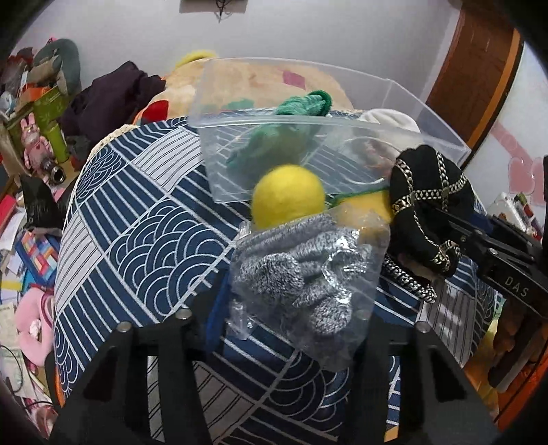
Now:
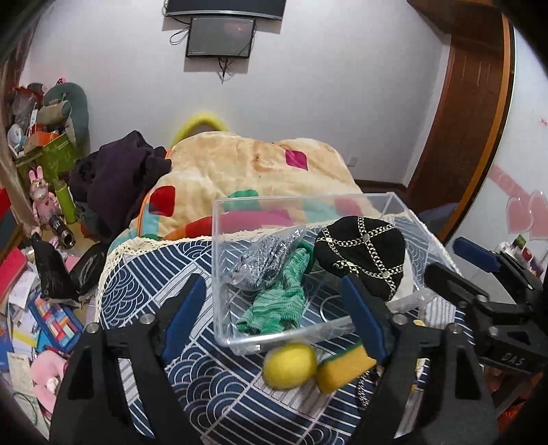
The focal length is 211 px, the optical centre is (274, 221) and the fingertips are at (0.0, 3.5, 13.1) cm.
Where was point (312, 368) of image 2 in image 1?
[320, 195]
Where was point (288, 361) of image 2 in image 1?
[285, 177]
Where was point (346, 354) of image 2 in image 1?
[364, 194]
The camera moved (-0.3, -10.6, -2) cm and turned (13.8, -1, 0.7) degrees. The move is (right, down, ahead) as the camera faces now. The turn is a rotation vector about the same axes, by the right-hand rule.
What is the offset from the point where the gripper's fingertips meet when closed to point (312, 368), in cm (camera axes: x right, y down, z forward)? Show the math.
In image 1: (320, 195)
Lens distortion: too large to triangulate
Depth ≈ 14.2 cm
Right of the camera ≈ 3.2 cm
Down from the camera ≈ 12.3 cm
Offset = (right, down, depth) - fingertips = (3.2, 12.3, 14.2) - (0.0, 3.5, 13.1) = (3.2, 8.8, 1.1) cm
Between the fingers? no
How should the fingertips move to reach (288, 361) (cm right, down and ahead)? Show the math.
In image 1: (285, 177)
Lens distortion: too large to triangulate
Depth ≈ 13.8 cm
Right of the camera ≈ 1.1 cm
Down from the camera ≈ 11.0 cm
Offset = (right, down, depth) - fingertips = (1.1, 11.0, 13.8) - (0.0, 3.5, 13.1) = (1.1, 7.5, 0.7) cm
Between the fingers? no
